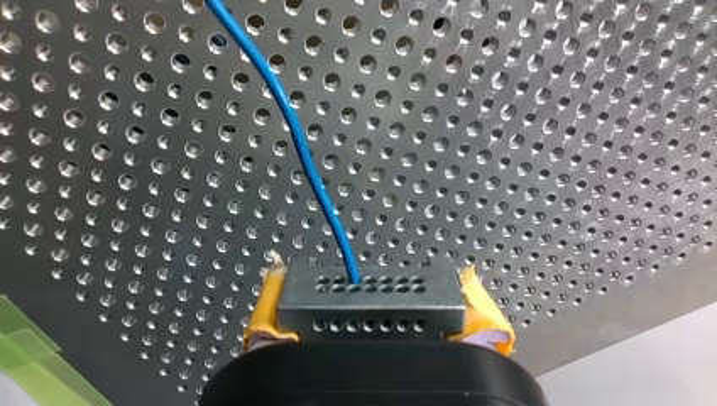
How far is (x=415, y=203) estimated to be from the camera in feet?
1.017

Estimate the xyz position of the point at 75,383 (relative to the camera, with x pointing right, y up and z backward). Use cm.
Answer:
(-19.2, -11.1, -34.3)

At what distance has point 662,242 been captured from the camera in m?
0.359

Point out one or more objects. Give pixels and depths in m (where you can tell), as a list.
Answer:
- small grey connector [372,295]: 0.114 m
- blue cable [288,109]

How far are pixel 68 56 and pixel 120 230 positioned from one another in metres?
0.097

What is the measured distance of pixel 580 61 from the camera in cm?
27.4

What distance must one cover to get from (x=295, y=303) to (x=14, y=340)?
0.293 metres

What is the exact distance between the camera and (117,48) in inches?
9.26

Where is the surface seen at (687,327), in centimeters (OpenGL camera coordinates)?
(26.7, -9.0, -41.8)

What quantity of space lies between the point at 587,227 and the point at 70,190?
31.3 centimetres

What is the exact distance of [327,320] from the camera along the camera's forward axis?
11.1 centimetres

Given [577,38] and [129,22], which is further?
[577,38]

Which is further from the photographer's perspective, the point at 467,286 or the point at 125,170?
the point at 125,170

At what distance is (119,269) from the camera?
0.982 ft

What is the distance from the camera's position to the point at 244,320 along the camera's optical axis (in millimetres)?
340

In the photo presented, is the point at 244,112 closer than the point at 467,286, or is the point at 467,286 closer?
the point at 467,286

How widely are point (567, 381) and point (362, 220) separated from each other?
0.254 m

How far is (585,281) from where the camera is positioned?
0.368 metres
